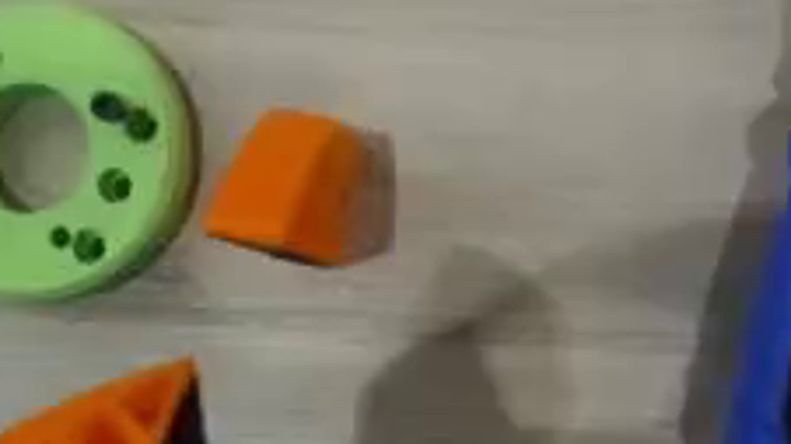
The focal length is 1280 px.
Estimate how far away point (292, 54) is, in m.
0.388
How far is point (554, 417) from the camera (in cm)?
38.1
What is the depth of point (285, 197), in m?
0.304
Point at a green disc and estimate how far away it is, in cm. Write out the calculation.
Pixel: (12, 54)
Opposite edges: (36, 5), (36, 298)
Apparent span = 298 - 5 = 293 px
Real span ≈ 8.6 cm
Depth = focal length · real span / apparent span = 1280 · 8.6 / 293 = 37.6 cm
